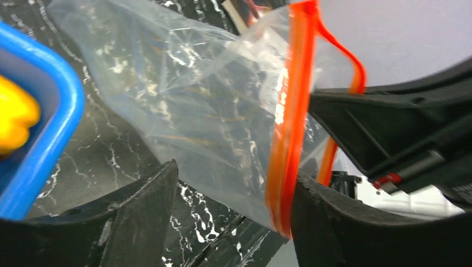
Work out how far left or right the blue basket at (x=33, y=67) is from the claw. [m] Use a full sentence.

To be in line with the blue basket at (x=33, y=67), the fingertips should slide 0.148 m left.

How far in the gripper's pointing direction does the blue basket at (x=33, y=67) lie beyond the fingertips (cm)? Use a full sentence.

For the fingertips to be even with the blue basket at (x=33, y=67), the arm must advance 7.2 cm.

